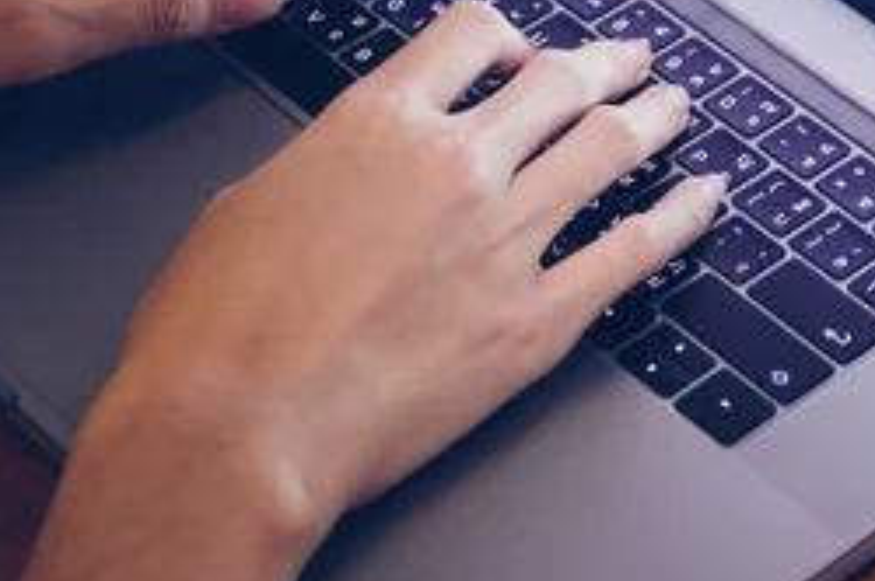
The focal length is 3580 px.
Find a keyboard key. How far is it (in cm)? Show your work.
Position in the image: (747, 341)
Endpoints: (677, 292), (820, 383)
Apparent span = √((820 − 677)² + (383 − 292)²) = 169 px
Real span ≈ 4.0 cm
Depth = focal length × real span / apparent span = 3580 × 4.0 / 169 = 84.7 cm
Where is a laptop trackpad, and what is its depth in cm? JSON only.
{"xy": [33, 197], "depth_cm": 89.3}
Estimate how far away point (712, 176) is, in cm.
87.6
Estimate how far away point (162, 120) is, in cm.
91.2
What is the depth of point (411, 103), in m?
0.87
